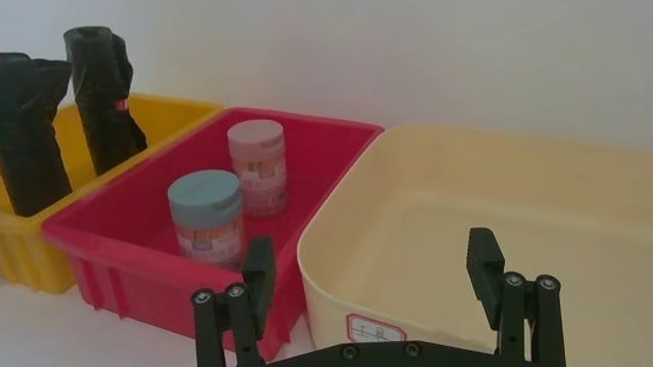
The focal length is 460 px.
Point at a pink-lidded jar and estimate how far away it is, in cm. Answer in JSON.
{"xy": [255, 141], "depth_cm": 39.0}
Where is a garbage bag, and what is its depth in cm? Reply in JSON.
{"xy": [96, 51], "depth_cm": 40.7}
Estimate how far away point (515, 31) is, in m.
0.439
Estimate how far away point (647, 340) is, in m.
0.309
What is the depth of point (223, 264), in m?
0.325
